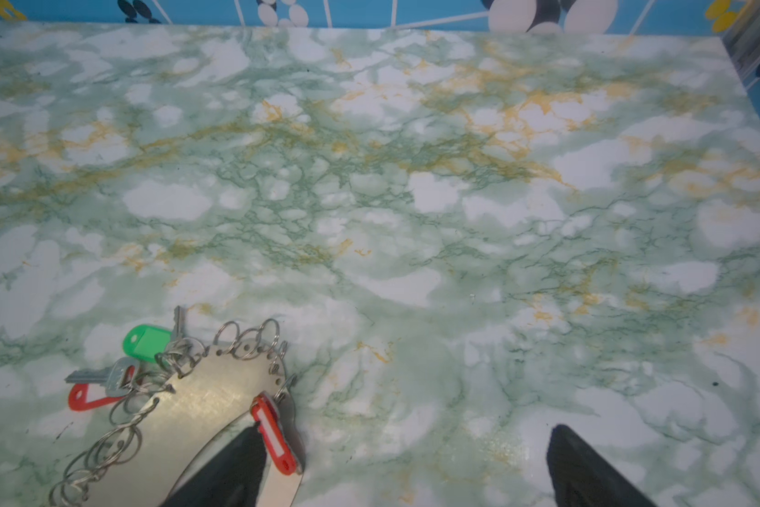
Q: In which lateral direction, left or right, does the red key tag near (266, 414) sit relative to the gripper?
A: left
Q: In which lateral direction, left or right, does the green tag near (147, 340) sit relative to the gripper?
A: left
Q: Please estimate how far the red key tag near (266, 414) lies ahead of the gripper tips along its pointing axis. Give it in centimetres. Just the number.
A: 7.0
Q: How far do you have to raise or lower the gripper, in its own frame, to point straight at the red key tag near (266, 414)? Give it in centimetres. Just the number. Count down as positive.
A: 7.5
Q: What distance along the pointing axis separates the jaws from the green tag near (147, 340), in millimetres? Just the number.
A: 121
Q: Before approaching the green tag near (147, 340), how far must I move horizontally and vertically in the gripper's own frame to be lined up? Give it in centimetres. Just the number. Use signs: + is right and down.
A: -19.0, 6.2
